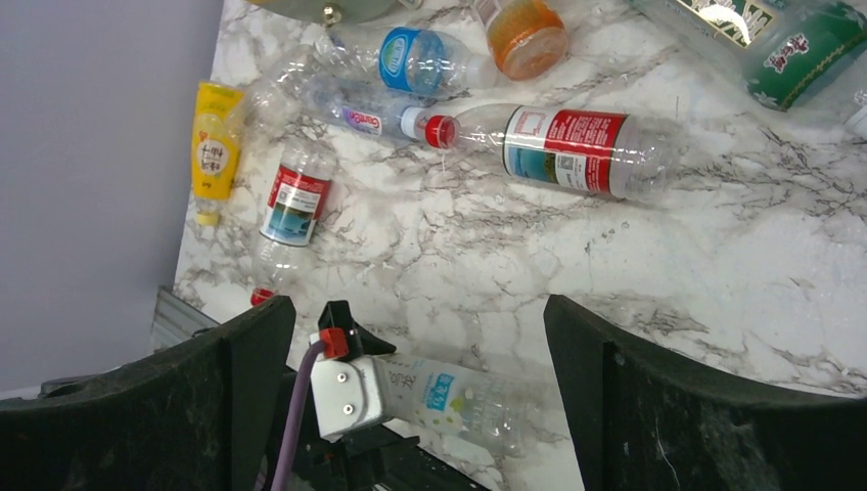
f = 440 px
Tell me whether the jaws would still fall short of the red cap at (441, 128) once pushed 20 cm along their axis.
Yes

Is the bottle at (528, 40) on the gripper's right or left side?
Right

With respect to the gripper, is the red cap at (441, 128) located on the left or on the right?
Right

